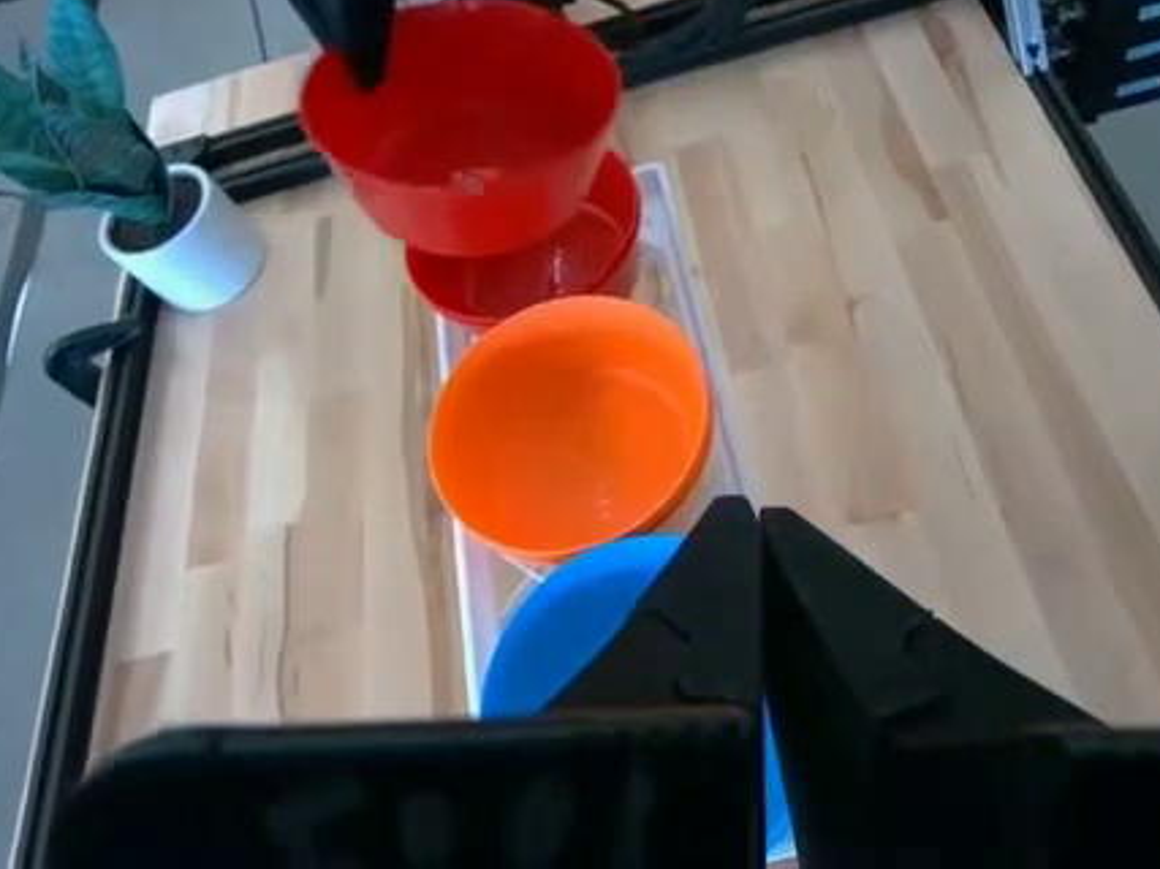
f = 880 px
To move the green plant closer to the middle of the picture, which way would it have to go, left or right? right
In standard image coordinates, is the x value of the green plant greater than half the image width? no
